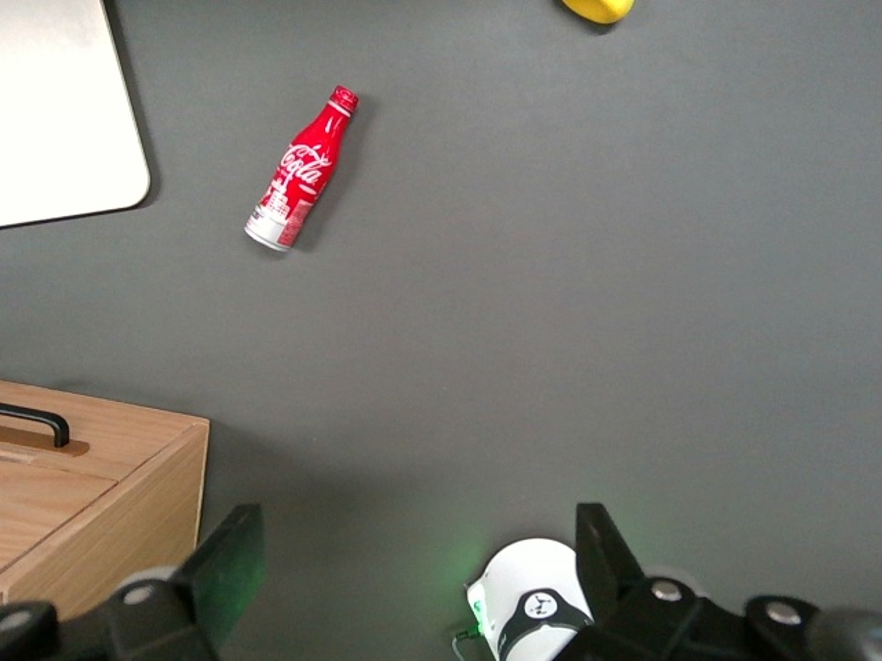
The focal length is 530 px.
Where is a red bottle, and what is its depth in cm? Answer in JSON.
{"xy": [301, 168], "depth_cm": 55.7}
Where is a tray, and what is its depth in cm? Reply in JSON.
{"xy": [55, 110], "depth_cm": 59.2}
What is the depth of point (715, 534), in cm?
70.7
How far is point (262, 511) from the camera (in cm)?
69.3
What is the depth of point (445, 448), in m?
0.68
